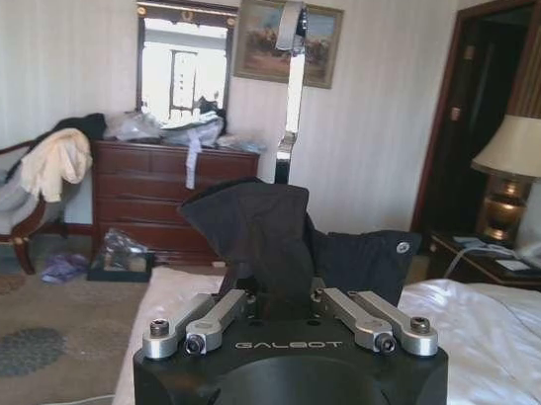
1. what is distance of the spot at pixel (341, 67) to the camera
3.24 m or so.
2. From this vantage point, how far off is the spot at pixel (0, 299)?
2.21 m from the camera.
3. Is it the case that the spot at pixel (111, 194) is closer to the camera than the spot at pixel (455, 258)? Reply YES or NO.
NO.
